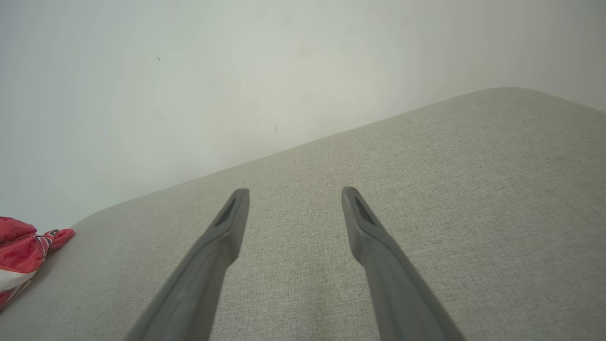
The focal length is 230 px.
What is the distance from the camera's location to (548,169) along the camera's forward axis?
8.13 inches

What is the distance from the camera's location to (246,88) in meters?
0.549

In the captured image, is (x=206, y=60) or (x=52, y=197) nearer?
(x=206, y=60)

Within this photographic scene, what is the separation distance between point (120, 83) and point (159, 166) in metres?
0.230

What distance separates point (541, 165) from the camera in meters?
0.213

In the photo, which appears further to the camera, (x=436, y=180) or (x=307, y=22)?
(x=307, y=22)

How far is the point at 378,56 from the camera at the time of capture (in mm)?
503

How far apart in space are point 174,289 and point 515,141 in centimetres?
34.1

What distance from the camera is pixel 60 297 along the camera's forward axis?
0.972 ft

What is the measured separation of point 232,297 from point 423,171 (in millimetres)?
236

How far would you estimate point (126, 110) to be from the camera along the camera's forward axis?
58.3 cm

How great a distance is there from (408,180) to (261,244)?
175 millimetres

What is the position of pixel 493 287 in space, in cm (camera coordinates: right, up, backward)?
(12.6, -6.7, -15.1)

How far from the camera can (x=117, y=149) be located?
0.643 metres

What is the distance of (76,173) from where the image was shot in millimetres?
689

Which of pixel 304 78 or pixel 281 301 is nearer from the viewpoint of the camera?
pixel 281 301

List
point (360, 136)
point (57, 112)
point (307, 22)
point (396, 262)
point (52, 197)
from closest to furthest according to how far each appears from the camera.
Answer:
point (396, 262), point (360, 136), point (307, 22), point (57, 112), point (52, 197)

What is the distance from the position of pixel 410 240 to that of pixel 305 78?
1.501 feet

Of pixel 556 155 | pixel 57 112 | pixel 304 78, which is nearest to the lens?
pixel 556 155

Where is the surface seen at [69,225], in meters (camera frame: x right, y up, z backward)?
(-0.865, -0.136, -0.810)

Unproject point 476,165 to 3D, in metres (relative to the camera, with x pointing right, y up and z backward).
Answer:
(0.180, 0.024, -0.239)

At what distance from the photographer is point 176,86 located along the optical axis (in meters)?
0.550

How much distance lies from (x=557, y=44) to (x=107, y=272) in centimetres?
94.6
